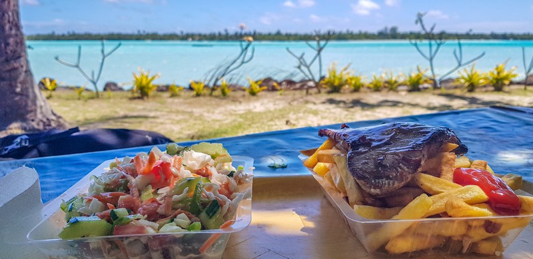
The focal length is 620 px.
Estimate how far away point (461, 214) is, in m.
0.489
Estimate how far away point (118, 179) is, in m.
0.572
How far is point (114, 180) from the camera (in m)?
0.569
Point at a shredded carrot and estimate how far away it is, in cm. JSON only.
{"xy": [214, 237], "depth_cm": 47.6}
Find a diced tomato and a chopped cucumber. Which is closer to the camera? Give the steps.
Diced tomato: at (109, 197), depth ≈ 53.6 cm
Chopped cucumber: at (85, 228), depth ≈ 47.5 cm
Compare the depths: 47.5 < 53.6
Closer to the camera: chopped cucumber
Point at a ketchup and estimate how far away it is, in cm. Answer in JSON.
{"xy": [490, 189], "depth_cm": 52.6}
